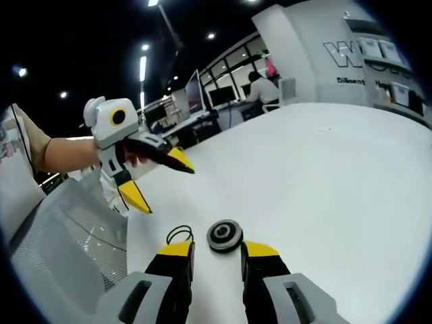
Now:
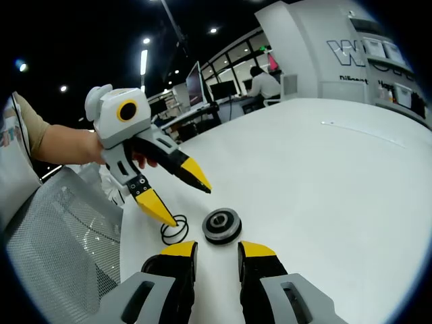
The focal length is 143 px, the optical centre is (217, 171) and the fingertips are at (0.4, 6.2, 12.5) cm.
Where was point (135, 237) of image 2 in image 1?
[142, 246]
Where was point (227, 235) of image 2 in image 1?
[230, 244]
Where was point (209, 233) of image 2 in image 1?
[213, 243]
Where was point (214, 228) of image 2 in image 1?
[218, 238]
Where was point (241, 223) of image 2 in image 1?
[243, 233]
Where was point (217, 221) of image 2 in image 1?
[220, 232]
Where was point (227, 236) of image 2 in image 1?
[229, 245]
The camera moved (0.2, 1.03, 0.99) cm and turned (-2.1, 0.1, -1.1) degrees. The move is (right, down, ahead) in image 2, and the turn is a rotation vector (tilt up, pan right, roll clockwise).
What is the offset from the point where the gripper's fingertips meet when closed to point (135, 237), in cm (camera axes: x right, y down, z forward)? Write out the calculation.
In image 1: (142, 246)
Lens distortion: too large to triangulate
Estimated depth ≈ 18.6 cm
Right of the camera ≈ -13.4 cm
Down from the camera ≈ 10.6 cm
From the fingertips = (right, down, depth) - fingertips = (-13.4, 10.6, 18.6) - (0.4, 6.2, 12.5) = (-13.8, 4.4, 6.1) cm
If I closed now, would that point be between the fingertips? no
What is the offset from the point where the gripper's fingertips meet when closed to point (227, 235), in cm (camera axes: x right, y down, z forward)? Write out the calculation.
In image 1: (230, 244)
Lens distortion: small
Without the rotation = (230, 244) rotated by (2.1, -0.1, 1.1) degrees = (228, 238)
Parallax in y = 238 - 235 = 3 px, too small to triangulate
Estimated depth ≈ 13.1 cm
Right of the camera ≈ 1.0 cm
Down from the camera ≈ 6.3 cm
From the fingertips = (right, down, depth) - fingertips = (1.0, 6.3, 13.1) - (0.4, 6.2, 12.5) = (0.6, 0.1, 0.6) cm
If I closed now, would that point be between the fingertips? maybe
